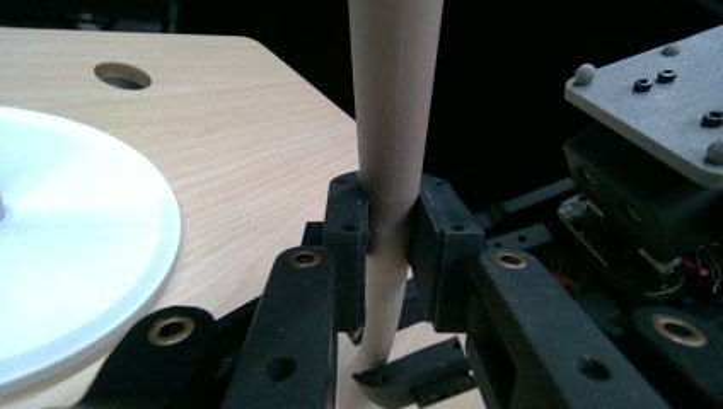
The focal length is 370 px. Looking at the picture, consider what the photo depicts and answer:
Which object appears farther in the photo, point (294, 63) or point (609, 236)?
point (294, 63)

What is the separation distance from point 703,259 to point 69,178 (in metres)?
0.344

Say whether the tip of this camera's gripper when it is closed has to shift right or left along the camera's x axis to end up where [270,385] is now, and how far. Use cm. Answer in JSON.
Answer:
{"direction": "left", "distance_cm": 2.2}

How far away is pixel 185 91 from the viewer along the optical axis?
40.6cm

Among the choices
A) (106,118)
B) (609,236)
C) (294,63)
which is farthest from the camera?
(294,63)

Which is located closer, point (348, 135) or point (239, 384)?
point (239, 384)

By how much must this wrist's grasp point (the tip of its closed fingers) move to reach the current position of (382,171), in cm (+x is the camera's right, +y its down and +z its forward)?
(-0.5, -1.0, -2.2)

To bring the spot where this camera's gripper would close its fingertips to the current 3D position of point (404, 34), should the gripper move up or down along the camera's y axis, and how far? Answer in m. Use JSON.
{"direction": "up", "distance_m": 0.034}

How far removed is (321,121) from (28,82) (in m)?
0.295

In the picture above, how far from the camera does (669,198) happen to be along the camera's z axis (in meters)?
0.108

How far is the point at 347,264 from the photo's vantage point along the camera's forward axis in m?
0.082

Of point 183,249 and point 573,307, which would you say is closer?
point 573,307

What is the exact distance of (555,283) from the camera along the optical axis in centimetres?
6.7

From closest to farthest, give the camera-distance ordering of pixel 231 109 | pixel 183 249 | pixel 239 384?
pixel 239 384
pixel 183 249
pixel 231 109

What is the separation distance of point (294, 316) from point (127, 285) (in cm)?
21.0

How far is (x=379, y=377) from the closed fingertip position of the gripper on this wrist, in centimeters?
6.8

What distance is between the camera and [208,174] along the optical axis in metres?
0.333

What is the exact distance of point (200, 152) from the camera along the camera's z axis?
0.348m

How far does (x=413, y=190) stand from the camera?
0.096 meters

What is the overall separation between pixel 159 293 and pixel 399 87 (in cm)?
22.4

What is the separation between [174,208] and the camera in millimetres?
275

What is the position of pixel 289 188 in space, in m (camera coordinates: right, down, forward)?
(-0.072, -0.017, 0.370)

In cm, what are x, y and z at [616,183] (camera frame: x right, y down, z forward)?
(8.4, -0.7, 12.1)

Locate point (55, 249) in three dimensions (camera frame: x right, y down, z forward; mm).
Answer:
(-181, 27, 218)

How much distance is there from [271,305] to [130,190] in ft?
0.852

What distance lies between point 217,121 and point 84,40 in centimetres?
16.5

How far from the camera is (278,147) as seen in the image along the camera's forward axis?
1.351 ft
